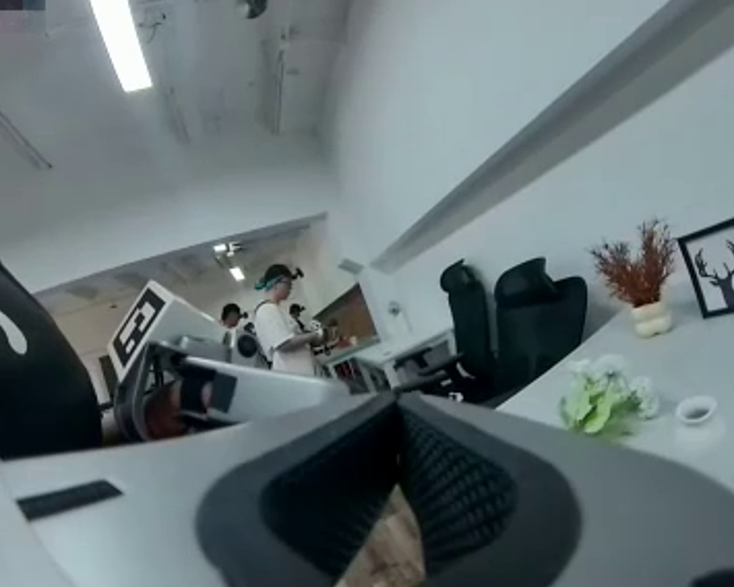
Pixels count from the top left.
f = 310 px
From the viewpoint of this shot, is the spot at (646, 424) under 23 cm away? Nope.
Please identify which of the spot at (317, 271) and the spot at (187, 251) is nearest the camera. spot at (187, 251)
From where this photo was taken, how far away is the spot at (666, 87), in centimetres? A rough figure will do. 53
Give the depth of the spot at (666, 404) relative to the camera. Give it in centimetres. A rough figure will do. 36
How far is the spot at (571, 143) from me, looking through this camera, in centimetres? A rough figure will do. 91
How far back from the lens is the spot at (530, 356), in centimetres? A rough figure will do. 115
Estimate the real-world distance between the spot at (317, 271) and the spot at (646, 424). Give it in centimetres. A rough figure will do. 421
